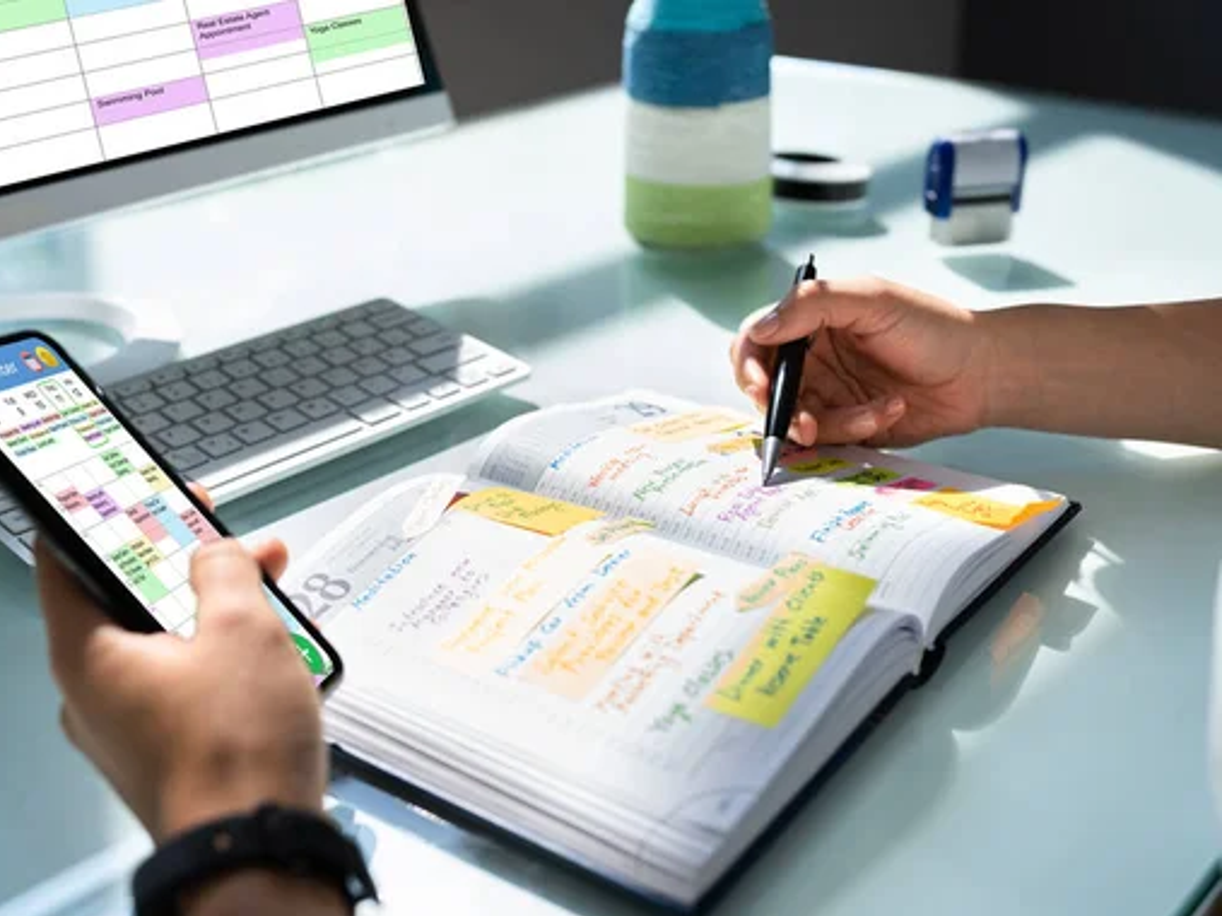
Tell me which of the black pen and the smartphone sits nearer to the lens. the smartphone
How wide does the black pen measure? 0.4 inches
